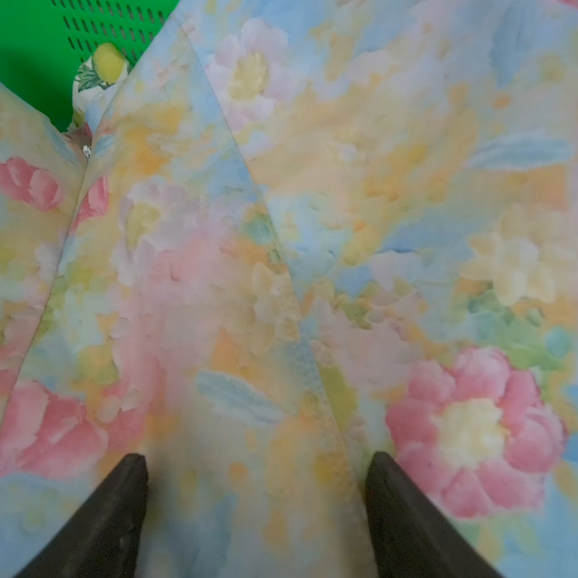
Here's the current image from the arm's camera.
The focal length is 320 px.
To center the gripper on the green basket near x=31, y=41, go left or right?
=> That's left.
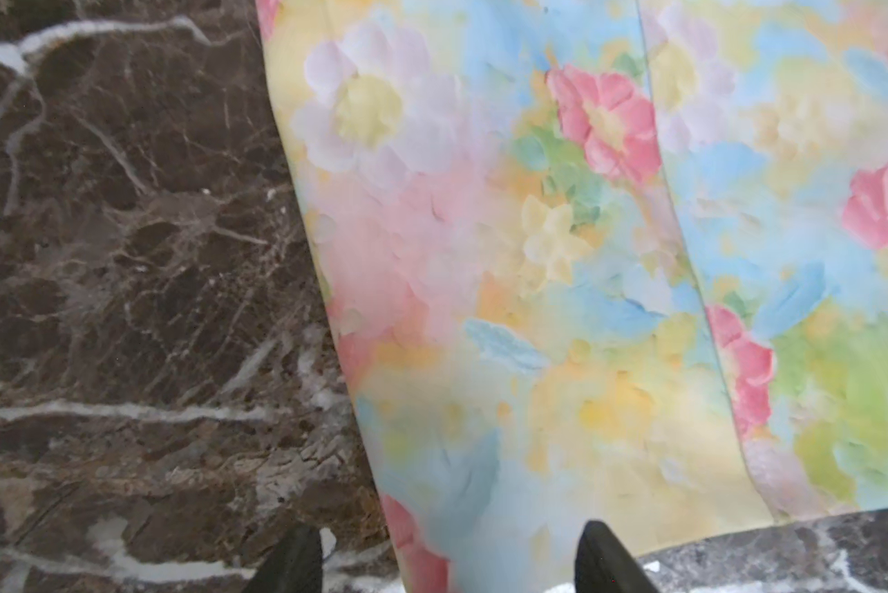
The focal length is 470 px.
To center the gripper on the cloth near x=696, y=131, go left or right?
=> That's right.
